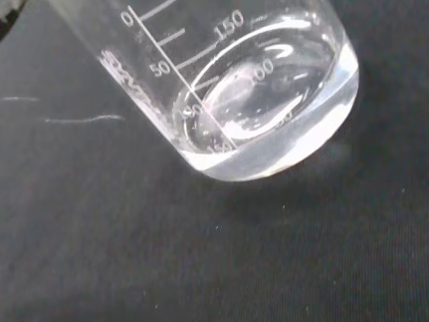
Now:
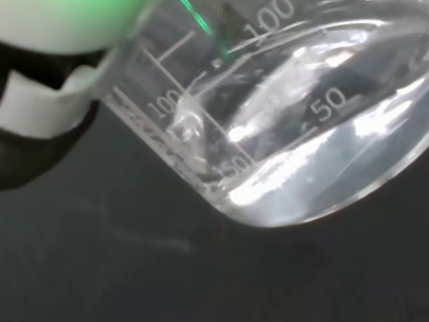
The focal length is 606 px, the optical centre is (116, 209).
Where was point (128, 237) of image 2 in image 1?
[54, 125]
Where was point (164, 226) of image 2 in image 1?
[90, 103]
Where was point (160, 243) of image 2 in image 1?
[86, 123]
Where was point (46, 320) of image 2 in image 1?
out of view
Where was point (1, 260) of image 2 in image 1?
out of view
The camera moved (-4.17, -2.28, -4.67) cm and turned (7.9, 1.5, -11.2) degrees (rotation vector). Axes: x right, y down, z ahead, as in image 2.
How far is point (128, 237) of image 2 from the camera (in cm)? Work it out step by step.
Match in image 1: (54, 125)
Lens distortion: small
Without the rotation = (54, 125) rotated by (-7.9, -1.5, 11.2) degrees = (48, 197)
Parallax in x = 48 − 128 = -80 px
Pixels from centre = 48 − 116 = -68 px
Depth = (focal length × move right − pixels from centre × move ahead) / parallax = (606 × (-4.17) − (-68) × (-4.67)) / (-80) = (-2527.02 − 317.56) / (-80) = -2844.58 / (-80) = 35.6 cm
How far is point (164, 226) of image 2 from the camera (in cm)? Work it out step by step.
Match in image 1: (90, 103)
Lens distortion: small
Without the rotation = (90, 103) rotated by (-7.9, -1.5, 11.2) degrees = (87, 183)
Parallax in x = 87 − 164 = -77 px
Pixels from centre = 87 − 116 = -29 px
Depth = (focal length × move right − pixels from centre × move ahead) / parallax = (606 × (-4.17) − (-29) × (-4.67)) / (-77) = (-2527.02 − 135.43) / (-77) = -2662.45 / (-77) = 34.6 cm
